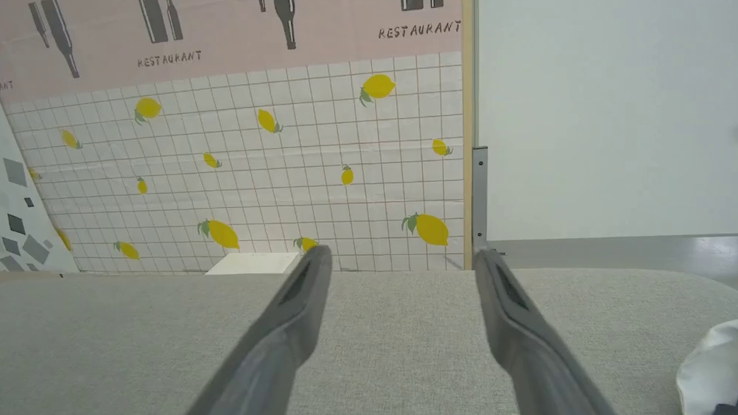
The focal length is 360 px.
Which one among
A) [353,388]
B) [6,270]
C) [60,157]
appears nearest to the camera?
[353,388]

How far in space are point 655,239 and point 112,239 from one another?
5.498 feet

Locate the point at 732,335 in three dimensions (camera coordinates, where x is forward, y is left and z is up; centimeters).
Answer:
(18.0, -20.2, -7.1)

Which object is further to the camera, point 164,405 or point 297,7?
point 297,7

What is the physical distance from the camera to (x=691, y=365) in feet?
0.646

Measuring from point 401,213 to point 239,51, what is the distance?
0.543 m

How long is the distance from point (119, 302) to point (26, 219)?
110.7 centimetres

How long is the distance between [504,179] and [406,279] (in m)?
0.748

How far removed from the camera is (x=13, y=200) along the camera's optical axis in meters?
1.170

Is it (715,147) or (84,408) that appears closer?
(84,408)

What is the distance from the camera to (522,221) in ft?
3.583

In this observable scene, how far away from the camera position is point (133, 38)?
90.4 cm

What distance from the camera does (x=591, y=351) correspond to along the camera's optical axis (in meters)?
0.261

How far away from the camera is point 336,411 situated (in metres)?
0.241

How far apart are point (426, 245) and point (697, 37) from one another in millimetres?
852

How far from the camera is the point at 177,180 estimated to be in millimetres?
1029

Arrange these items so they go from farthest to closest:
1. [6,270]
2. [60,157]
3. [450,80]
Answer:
[6,270] → [60,157] → [450,80]

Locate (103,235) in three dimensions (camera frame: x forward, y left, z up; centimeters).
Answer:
(115.3, 82.8, -8.8)

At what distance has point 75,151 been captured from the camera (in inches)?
41.53

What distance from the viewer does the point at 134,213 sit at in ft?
3.605

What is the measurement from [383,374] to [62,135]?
47.73 inches

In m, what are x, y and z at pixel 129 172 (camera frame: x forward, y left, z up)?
(1.048, 0.672, 0.099)
